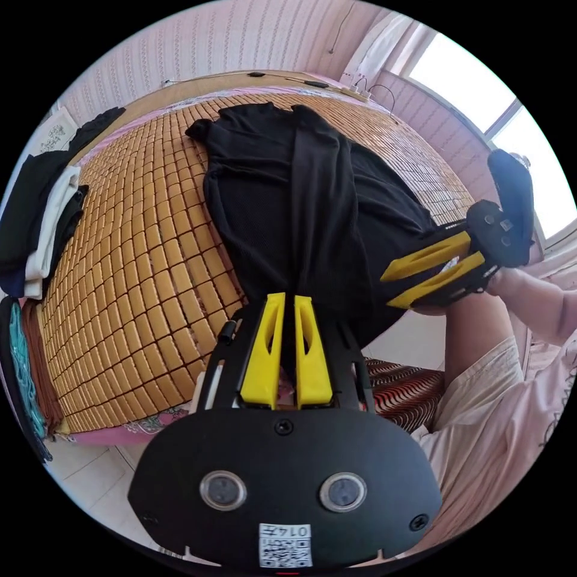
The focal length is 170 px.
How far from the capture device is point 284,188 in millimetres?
282

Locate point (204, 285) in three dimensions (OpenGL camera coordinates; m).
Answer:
(-0.128, 0.011, -0.232)

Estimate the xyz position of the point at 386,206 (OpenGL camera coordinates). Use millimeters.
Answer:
(216, 196, -317)

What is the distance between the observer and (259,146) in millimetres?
298

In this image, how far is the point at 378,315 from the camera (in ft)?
0.904

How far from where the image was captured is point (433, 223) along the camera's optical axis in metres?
0.361

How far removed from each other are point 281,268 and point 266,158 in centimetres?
25.1

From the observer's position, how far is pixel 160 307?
208mm

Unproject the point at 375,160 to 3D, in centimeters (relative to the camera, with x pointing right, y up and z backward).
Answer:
(24.4, 38.0, -35.8)

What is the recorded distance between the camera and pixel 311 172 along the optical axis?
0.991 ft

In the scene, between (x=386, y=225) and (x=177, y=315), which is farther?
(x=386, y=225)

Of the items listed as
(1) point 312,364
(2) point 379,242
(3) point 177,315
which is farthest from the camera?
(2) point 379,242

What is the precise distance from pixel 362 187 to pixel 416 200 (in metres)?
0.199

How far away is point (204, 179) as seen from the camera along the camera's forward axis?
0.834ft

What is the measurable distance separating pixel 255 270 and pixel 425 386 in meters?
0.522

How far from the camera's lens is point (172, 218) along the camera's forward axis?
0.787 feet

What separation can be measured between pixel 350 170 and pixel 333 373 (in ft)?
1.418

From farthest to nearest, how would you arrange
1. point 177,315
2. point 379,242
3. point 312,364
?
point 379,242 → point 177,315 → point 312,364

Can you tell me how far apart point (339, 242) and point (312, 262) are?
65mm

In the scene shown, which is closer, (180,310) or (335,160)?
(180,310)

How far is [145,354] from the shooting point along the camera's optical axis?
186 mm

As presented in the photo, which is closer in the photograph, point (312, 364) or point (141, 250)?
point (312, 364)

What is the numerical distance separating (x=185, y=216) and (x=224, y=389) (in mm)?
299
